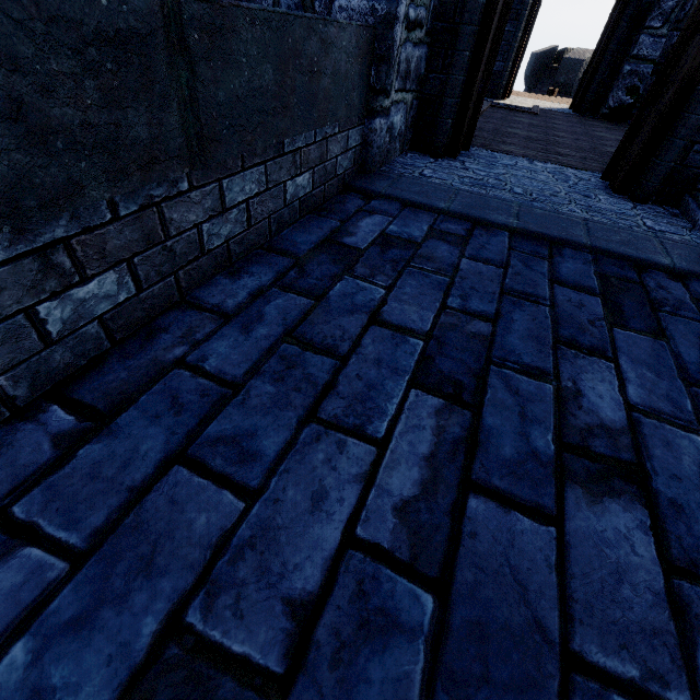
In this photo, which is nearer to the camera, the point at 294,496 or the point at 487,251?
the point at 294,496

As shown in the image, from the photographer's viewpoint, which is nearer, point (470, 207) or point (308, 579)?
point (308, 579)

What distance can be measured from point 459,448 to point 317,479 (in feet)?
1.67

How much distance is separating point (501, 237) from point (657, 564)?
2131 mm

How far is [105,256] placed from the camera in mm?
1242

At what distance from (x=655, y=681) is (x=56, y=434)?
1.73 m

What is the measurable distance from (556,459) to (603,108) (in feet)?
35.0

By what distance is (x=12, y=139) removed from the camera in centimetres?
90

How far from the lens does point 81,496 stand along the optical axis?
955 millimetres

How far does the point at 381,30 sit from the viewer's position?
2.56 meters

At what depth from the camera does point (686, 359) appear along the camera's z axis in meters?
1.71

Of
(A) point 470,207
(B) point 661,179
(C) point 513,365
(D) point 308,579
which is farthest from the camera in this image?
(B) point 661,179

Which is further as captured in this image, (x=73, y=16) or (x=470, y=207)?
(x=470, y=207)

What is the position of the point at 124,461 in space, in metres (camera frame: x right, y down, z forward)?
(-0.67, 0.33, 1.04)

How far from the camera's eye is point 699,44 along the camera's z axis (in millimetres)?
2889

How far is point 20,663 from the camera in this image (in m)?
0.71

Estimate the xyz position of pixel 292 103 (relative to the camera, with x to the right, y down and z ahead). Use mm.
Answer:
(-316, -1357, 1926)

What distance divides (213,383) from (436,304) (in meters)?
1.17

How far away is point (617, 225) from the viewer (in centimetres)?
289

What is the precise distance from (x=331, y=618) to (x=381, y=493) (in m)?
0.34

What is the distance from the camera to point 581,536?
1033 millimetres

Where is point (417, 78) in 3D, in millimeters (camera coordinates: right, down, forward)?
(668, -2700, 3477)

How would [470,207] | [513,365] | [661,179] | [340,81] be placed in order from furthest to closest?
[661,179] → [470,207] → [340,81] → [513,365]
